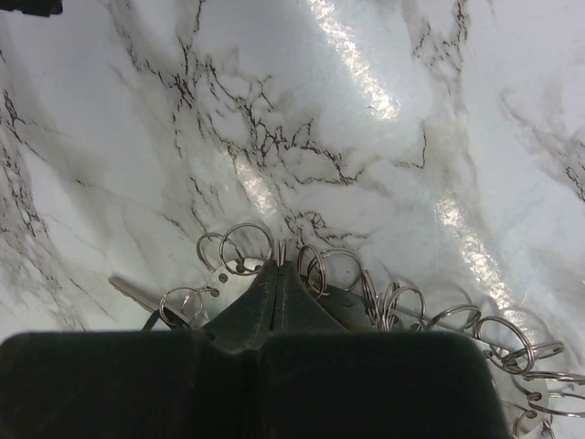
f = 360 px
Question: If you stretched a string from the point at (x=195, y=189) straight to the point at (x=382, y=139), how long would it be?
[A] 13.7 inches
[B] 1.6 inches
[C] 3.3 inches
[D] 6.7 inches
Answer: C

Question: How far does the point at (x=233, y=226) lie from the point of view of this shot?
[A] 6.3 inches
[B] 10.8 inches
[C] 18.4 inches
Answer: A

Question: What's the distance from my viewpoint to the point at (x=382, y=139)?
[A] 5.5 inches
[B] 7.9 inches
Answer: A

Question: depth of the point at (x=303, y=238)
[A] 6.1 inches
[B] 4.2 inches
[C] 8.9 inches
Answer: A

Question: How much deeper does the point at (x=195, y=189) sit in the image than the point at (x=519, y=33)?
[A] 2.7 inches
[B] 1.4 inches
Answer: B

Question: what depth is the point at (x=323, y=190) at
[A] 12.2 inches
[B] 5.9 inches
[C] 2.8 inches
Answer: B

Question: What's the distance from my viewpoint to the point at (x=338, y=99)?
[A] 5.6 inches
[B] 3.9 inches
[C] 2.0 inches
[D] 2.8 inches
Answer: A

